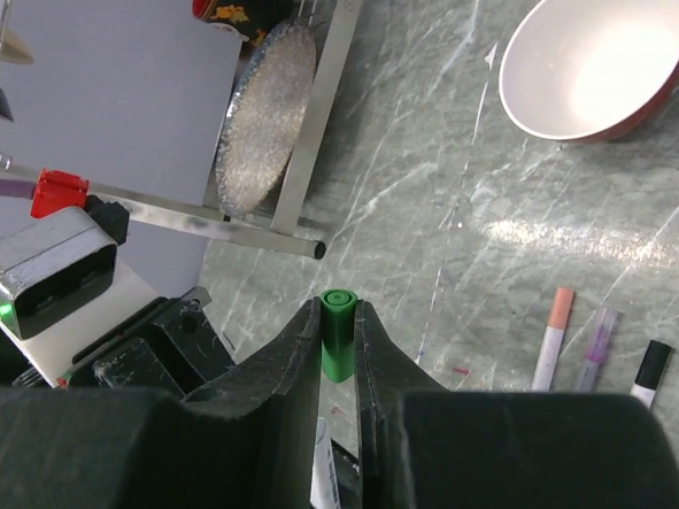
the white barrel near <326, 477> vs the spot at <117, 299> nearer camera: white barrel near <326, 477>
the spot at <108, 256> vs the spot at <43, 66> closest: spot at <108, 256>
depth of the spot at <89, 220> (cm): 18
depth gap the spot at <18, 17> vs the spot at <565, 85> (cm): 29
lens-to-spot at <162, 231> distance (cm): 79
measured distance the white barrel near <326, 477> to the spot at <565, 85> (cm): 32
